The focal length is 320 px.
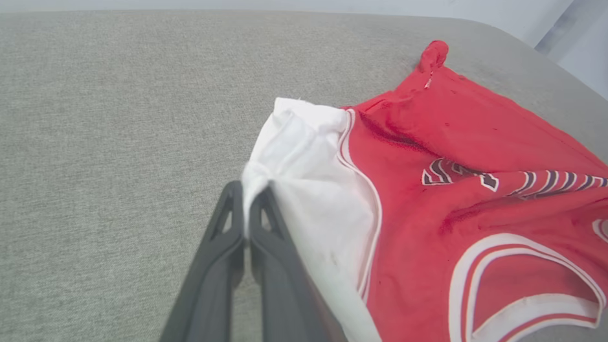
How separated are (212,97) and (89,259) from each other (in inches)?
6.33

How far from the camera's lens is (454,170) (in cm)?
27.7

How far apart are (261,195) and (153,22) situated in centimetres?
33.5

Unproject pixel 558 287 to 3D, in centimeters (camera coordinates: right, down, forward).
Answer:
(18.7, 8.6, 25.0)

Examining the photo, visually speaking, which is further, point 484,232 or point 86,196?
point 484,232

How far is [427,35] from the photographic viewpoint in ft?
1.55

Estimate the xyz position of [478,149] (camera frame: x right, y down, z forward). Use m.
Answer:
(0.144, -0.018, 0.280)

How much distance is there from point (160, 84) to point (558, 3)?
121.4cm

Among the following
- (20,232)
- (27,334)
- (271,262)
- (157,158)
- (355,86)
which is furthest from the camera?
(355,86)

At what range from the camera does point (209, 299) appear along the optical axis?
6.3 centimetres

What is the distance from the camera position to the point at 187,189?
207mm

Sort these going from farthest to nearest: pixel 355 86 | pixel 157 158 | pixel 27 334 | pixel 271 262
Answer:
1. pixel 355 86
2. pixel 157 158
3. pixel 27 334
4. pixel 271 262

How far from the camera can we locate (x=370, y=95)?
325mm

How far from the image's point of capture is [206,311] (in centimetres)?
6.1

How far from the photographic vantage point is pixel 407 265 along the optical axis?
21.5 centimetres

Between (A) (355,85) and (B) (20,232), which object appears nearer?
(B) (20,232)

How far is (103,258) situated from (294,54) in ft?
0.90

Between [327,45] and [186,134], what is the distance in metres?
0.23

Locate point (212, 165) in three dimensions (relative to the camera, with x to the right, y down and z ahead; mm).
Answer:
(-66, -4, 224)

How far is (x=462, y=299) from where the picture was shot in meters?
0.21

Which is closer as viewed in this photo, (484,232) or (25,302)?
(25,302)

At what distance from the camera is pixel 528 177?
25.8 cm

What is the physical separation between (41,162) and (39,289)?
3.43 inches
